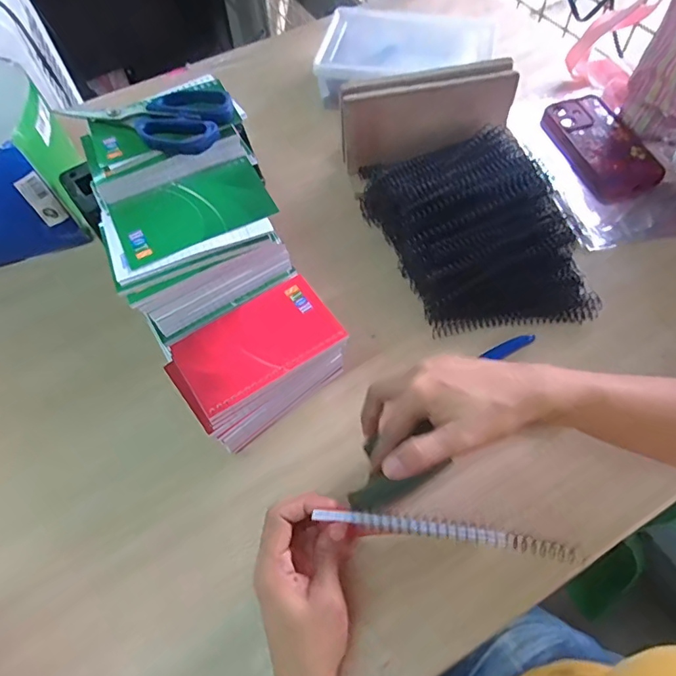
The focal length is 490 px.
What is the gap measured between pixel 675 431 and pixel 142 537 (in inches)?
16.30

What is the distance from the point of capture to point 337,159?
62.0 cm

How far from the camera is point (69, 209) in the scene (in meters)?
0.541

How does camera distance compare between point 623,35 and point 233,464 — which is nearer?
point 233,464

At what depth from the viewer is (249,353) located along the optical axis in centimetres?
39.8

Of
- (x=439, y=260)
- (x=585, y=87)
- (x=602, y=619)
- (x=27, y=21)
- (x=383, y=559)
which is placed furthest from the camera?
(x=602, y=619)

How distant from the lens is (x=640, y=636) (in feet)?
3.672

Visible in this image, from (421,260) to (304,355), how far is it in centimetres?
17.6

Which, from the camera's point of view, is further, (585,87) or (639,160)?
(585,87)

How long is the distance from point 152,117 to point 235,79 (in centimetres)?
37.5

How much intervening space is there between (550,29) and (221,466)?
0.889 meters

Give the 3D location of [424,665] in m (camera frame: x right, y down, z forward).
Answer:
(0.063, 0.237, 0.351)

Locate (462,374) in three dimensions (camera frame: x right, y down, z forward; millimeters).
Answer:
(89, 26, 347)

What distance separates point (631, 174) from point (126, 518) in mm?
657

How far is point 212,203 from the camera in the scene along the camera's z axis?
16.61 inches

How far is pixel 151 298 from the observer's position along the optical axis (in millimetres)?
398

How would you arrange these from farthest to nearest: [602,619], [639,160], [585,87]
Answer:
1. [602,619]
2. [585,87]
3. [639,160]

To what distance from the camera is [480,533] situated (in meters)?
0.321

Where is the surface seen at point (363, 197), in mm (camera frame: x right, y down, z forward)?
(31, -169, 587)

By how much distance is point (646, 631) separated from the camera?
1.117m

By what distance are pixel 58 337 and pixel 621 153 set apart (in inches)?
27.78

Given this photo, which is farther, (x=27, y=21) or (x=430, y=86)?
(x=27, y=21)

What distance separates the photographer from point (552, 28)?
2.711 ft
